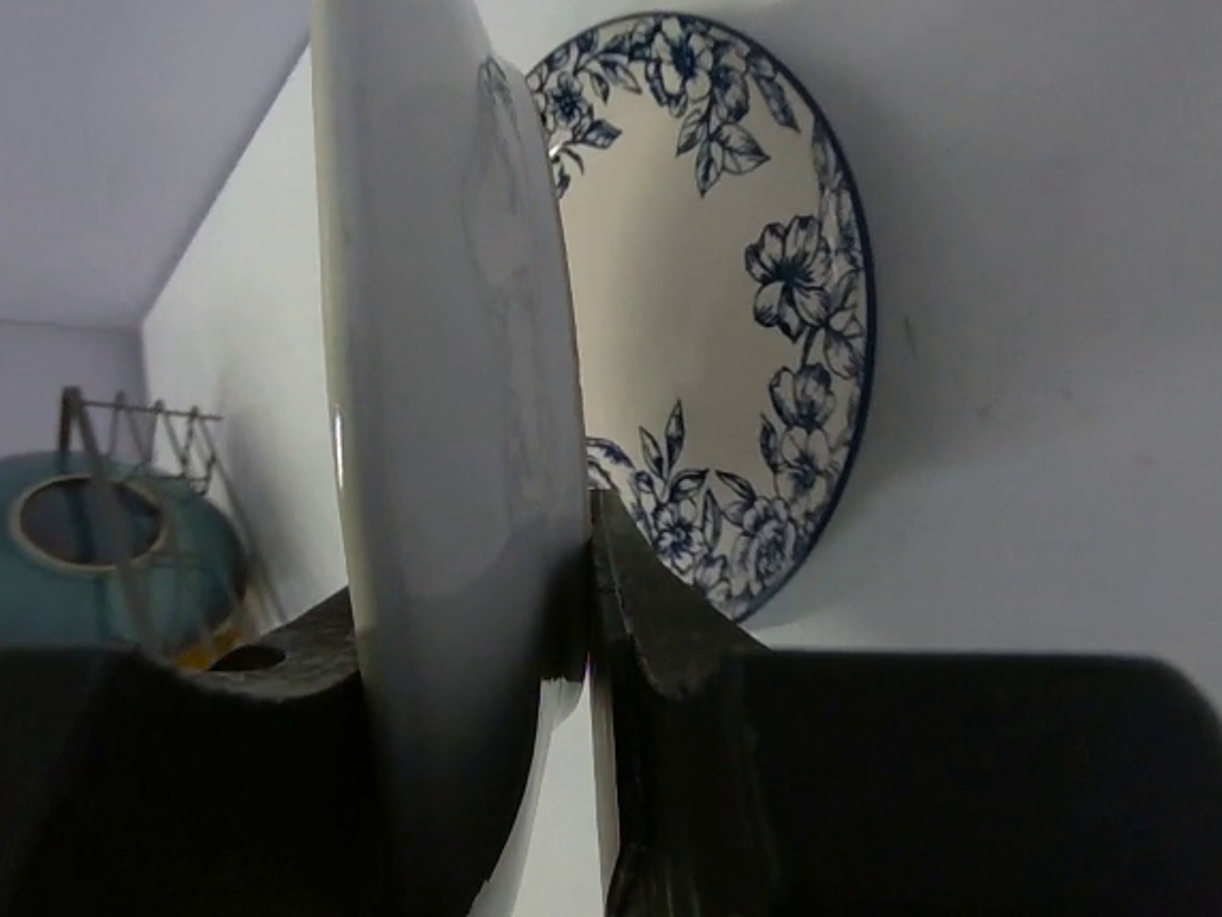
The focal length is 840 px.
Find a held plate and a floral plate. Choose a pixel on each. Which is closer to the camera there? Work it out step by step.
Held plate: at (445, 426), depth ≈ 8.7 cm
Floral plate: at (723, 298), depth ≈ 26.9 cm
Depths: 8.7 < 26.9
Closer: held plate
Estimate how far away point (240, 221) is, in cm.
66.4
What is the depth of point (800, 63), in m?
0.251
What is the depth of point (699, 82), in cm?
26.7
